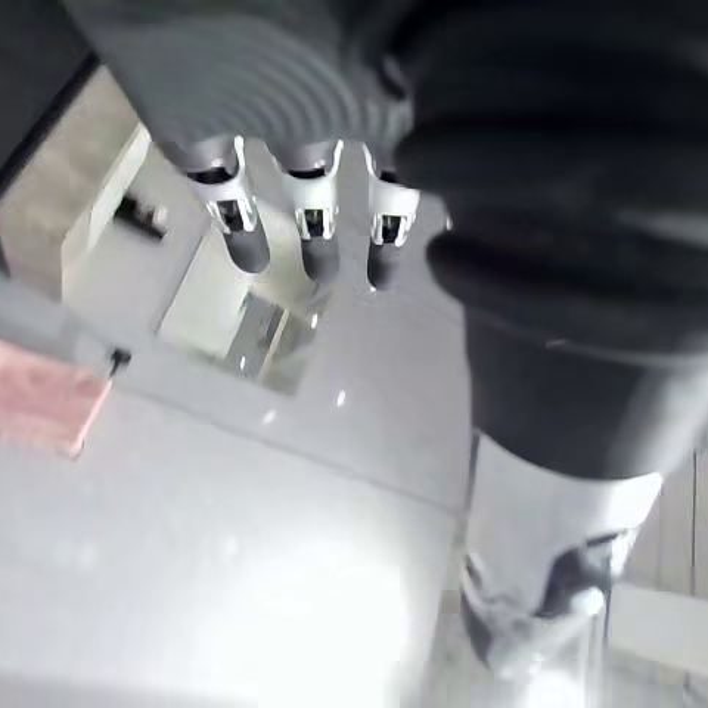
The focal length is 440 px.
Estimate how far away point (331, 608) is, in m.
1.59
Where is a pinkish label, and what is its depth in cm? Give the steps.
Position in the image: (21, 413)
Endpoints: (13, 443), (41, 356)
Apparent size = sqrt((41 - 13)^2 + (443 - 356)^2) = 91 px
Real size ≈ 24.0 cm
Depth = focal length * real size / apparent size = 440 * 24.0 / 91 = 116.0 cm
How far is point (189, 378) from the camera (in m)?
1.45
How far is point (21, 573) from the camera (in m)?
1.16
